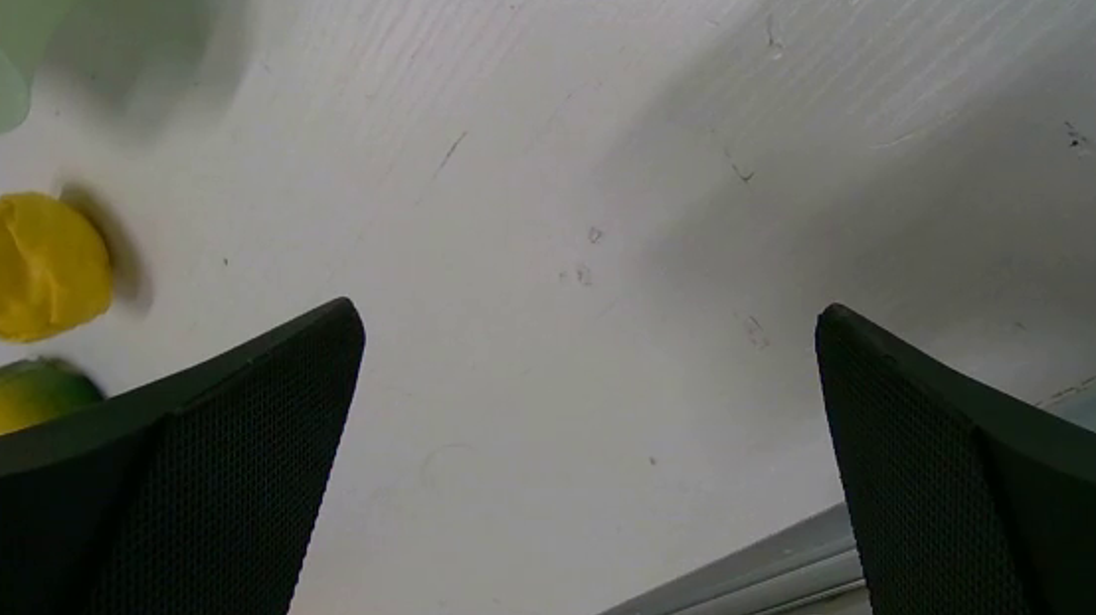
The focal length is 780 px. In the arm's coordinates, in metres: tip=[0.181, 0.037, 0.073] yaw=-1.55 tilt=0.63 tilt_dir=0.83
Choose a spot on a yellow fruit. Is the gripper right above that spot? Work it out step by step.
Yellow fruit: at (50, 279)
Going straight down, the gripper lands at: (713, 194)
Error right in the image ≈ -0.284 m
Error up in the image ≈ -0.087 m
Image right, in the arm's axes = (cos(yaw), sin(yaw)) = (cos(-1.55), sin(-1.55)) = (0.021, -1.000)
Image up, in the arm's axes = (-sin(yaw), cos(yaw)) = (1.000, 0.021)
Move = error right × image right + error up × image up = -0.284 × (0.021, -1.000) + (-0.087) × (1.000, 0.021) = (-0.093, 0.282) m
Target = tip + move = (0.181, 0.037) + (-0.093, 0.282) = (0.088, 0.319) m
Distance to move = √((-0.093)² + 0.282²) = 0.297 m
Lined up (within 0.02 m)? 0.297 ≥ 0.02, so no
